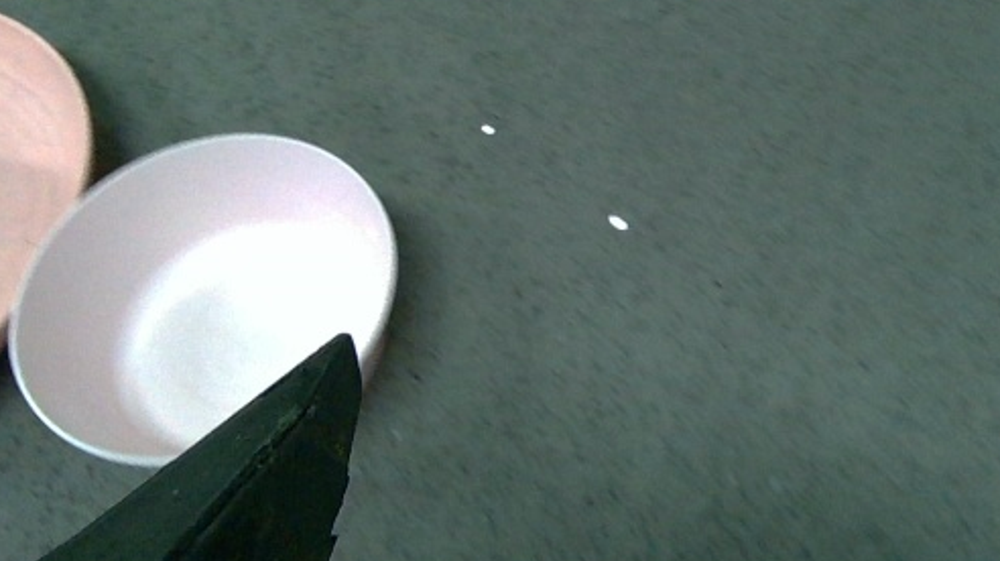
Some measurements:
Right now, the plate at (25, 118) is 369mm from the gripper tips.
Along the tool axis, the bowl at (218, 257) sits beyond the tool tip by 180mm.
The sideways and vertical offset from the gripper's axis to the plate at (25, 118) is 266mm left and 86mm down.
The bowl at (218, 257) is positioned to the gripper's left.
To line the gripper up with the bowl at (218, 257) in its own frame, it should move 162mm left and 116mm down.
